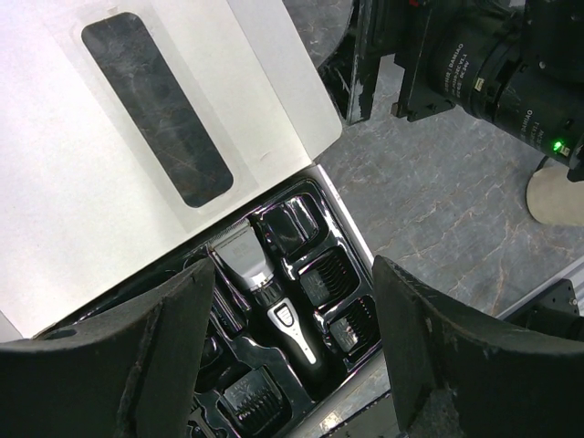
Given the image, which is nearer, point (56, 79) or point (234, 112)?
point (56, 79)

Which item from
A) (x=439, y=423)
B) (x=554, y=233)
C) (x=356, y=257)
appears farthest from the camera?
(x=554, y=233)

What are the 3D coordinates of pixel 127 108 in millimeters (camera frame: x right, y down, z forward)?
(-127, -84, 265)

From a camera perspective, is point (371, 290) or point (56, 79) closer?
point (56, 79)

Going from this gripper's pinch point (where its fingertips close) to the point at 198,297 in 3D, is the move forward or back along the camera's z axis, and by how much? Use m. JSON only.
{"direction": "back", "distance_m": 0.025}

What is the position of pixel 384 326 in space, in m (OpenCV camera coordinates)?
(0.032, 0.039, 0.130)

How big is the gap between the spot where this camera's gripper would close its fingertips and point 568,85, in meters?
0.162

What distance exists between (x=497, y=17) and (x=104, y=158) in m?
0.275

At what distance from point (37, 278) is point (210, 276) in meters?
0.179

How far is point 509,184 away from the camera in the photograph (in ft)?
1.680

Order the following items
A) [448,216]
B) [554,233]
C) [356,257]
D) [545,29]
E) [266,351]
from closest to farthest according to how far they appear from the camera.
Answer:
1. [545,29]
2. [266,351]
3. [356,257]
4. [448,216]
5. [554,233]

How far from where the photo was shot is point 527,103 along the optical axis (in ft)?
0.620

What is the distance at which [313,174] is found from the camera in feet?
1.082

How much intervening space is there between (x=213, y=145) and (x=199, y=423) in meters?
0.232

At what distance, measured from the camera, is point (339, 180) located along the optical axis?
406 millimetres

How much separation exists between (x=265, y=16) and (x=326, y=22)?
0.159 metres

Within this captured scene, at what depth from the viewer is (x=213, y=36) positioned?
0.945ft

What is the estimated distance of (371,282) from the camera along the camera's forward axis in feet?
1.168

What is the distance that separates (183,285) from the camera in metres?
0.110

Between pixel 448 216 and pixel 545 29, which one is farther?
pixel 448 216

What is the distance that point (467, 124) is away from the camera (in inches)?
18.92

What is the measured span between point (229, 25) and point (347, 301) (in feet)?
0.884

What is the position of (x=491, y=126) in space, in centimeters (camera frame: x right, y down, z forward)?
(27.3, -13.2, 49.8)

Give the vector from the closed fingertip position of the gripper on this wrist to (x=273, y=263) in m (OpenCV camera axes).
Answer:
(-0.021, 0.021, 0.182)

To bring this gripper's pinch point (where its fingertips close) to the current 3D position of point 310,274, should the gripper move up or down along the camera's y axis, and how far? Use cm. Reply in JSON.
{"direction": "down", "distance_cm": 3.2}

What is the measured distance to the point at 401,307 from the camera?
11.0cm

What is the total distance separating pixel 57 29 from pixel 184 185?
0.445 feet
